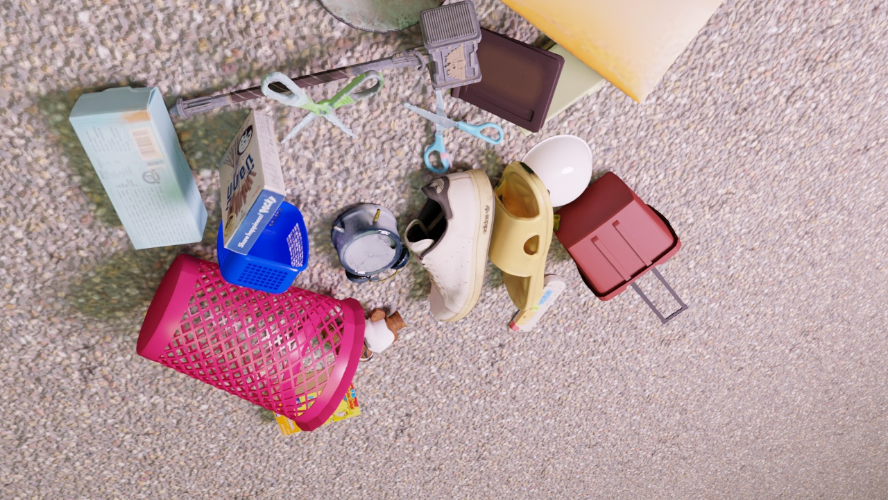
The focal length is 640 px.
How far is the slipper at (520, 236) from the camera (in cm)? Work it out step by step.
Edge pixels: (528, 166), (516, 306)
Actual span parallel to the image plane: about 19.0 cm
Apparent span = sqrt((528 - 516)^2 + (306 - 166)^2) = 141 px
Distance = focal length * actual span / apparent span = 640 * 19.0 / 141 = 86.2 cm
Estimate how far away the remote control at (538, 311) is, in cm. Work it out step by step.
Edge pixels: (559, 276), (518, 330)
Actual span parallel to the image plane: about 11.0 cm
Apparent span = sqrt((559 - 518)^2 + (330 - 276)^2) = 68 px
Distance = focal length * actual span / apparent span = 640 * 11.0 / 68 = 103.5 cm
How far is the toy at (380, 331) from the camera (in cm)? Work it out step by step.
Edge pixels: (371, 310), (370, 359)
Actual span parallel to the image plane: about 7.2 cm
Apparent span = sqrt((371 - 370)^2 + (359 - 310)^2) = 49 px
Distance = focal length * actual span / apparent span = 640 * 7.2 / 49 = 94.0 cm
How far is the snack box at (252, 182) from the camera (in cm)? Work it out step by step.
Edge pixels: (250, 112), (253, 245)
Actual span parallel to the image plane: about 13.6 cm
Apparent span = sqrt((253 - 250)^2 + (245 - 112)^2) = 133 px
Distance = focal length * actual span / apparent span = 640 * 13.6 / 133 = 65.4 cm
